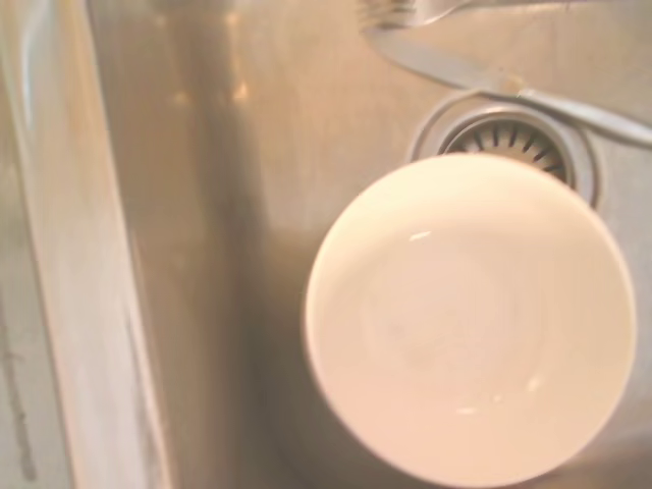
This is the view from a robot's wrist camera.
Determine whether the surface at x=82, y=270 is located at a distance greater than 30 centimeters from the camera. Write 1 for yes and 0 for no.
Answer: 0
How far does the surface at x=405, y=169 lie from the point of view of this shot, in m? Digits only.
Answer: 0.283
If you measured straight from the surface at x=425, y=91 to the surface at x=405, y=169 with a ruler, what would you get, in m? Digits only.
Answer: 0.110
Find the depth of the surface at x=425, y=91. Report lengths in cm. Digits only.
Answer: 37.3
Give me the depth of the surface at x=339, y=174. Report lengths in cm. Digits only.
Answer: 37.1
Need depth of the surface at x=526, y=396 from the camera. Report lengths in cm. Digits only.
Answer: 30.2
